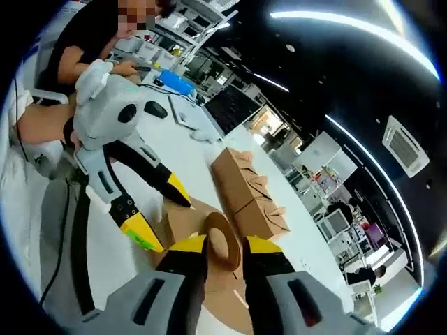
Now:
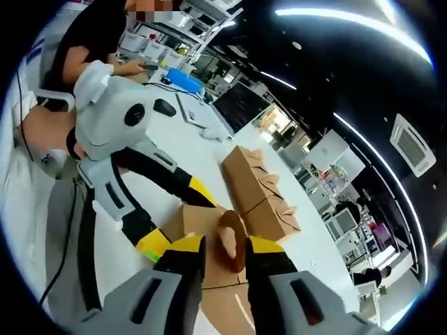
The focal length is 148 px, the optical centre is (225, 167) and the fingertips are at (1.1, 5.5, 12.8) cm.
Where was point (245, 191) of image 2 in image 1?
[234, 192]
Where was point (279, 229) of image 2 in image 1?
[267, 229]
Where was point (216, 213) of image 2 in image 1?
[201, 214]
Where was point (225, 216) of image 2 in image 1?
[212, 216]
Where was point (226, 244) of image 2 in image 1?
[217, 243]
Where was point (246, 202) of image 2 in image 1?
[235, 203]
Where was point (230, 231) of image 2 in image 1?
[219, 230]
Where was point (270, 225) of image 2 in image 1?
[258, 226]
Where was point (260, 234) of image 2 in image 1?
[256, 235]
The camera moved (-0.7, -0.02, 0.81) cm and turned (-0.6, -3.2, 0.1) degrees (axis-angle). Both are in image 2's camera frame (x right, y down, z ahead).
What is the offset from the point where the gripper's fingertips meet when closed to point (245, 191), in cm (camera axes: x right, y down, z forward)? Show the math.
In image 1: (234, 192)
Lens distortion: small
Corrected for the turn = (234, 192) rotated by (0.6, 3.2, -0.1) degrees = (242, 191)
Parallax in x = 242 - 245 = -3 px, too small to triangulate
Estimated depth ≈ 36.7 cm
Right of the camera = (x - centre x) × depth / focal length = (245 - 225) × 36.7 / 148 = 5.0 cm
Down from the camera = (y - centre y) × depth / focal length = (191 - 167) × 36.7 / 148 = 6.0 cm
From the fingertips = (right, down, depth) - fingertips = (5.0, 6.0, 36.7) - (1.1, 5.5, 12.8) = (3.9, 0.5, 23.9) cm
Would the fingertips close on that exact spot? no
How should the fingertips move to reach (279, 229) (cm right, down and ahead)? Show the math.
In image 1: (267, 229)
Lens distortion: too large to triangulate
Estimated depth ≈ 26.6 cm
Right of the camera ≈ 11.0 cm
Down from the camera ≈ 12.4 cm
From the fingertips = (right, down, depth) - fingertips = (11.0, 12.4, 26.6) - (1.1, 5.5, 12.8) = (9.9, 6.9, 13.8) cm
Would the fingertips close on that exact spot? no
